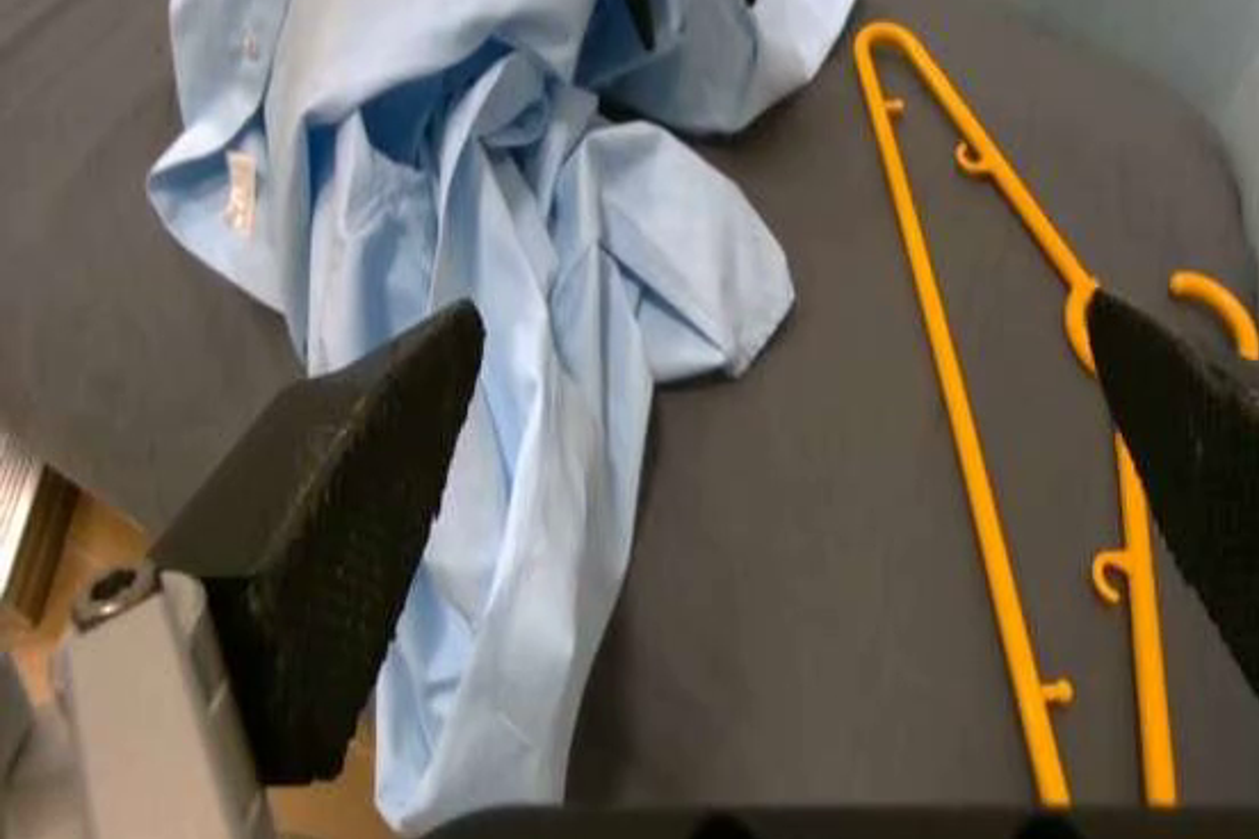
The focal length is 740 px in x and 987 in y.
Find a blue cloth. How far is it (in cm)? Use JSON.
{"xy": [402, 33], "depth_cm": 31.4}
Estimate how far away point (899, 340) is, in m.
0.41
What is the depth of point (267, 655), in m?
0.07
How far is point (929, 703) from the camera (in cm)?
31.6
